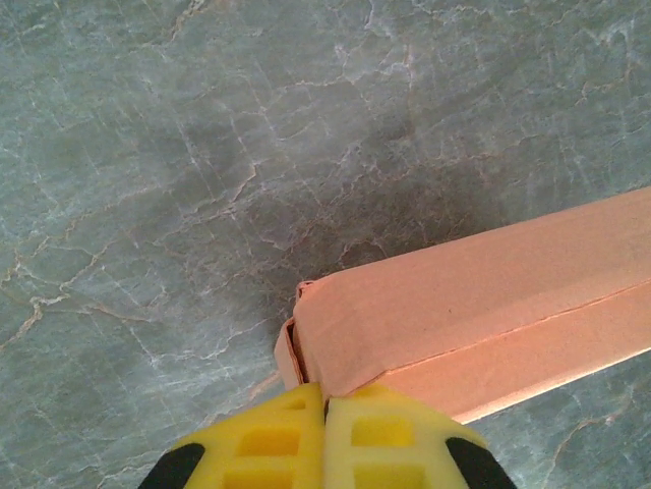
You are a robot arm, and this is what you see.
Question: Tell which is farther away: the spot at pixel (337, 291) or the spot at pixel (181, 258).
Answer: spot at pixel (181, 258)

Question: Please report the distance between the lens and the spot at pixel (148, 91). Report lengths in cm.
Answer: 15.9

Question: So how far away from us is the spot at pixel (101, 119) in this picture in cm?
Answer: 15.6

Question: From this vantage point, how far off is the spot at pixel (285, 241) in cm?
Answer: 18.9

